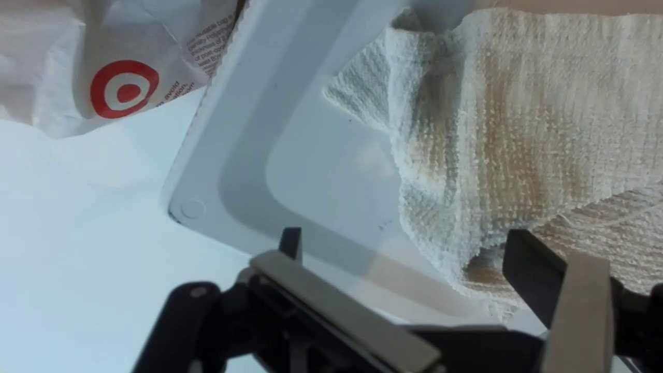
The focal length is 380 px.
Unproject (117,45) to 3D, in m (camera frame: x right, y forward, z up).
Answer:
(-0.121, 0.215, 0.081)

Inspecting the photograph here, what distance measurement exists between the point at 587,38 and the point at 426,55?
0.077 m

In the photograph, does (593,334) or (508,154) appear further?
(508,154)

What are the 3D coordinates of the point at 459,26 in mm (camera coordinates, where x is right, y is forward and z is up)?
(64, 191, 82)

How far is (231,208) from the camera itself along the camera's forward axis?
0.740 ft

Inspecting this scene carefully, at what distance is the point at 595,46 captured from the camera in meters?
0.179

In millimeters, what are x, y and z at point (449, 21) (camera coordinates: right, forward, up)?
(59, 194, 85)

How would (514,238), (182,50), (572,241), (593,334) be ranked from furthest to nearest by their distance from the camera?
(182,50) > (572,241) > (514,238) > (593,334)

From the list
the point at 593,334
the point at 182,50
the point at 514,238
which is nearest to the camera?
the point at 593,334

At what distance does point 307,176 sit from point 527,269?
12.5cm

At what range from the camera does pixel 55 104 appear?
0.734ft

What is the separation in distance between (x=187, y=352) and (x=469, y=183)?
135mm

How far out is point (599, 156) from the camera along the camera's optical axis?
174mm

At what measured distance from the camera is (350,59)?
19.2 cm

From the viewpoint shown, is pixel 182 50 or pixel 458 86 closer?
pixel 458 86

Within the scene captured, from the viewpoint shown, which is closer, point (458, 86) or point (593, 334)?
point (593, 334)

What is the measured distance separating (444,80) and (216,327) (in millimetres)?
153

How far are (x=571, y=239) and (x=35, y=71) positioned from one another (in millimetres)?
294

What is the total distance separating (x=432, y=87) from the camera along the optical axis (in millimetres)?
187

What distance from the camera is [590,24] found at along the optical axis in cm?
17.9

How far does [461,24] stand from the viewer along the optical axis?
0.629 feet

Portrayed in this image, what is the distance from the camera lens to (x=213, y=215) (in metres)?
0.226

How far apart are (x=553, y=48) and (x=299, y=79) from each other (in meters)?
0.122
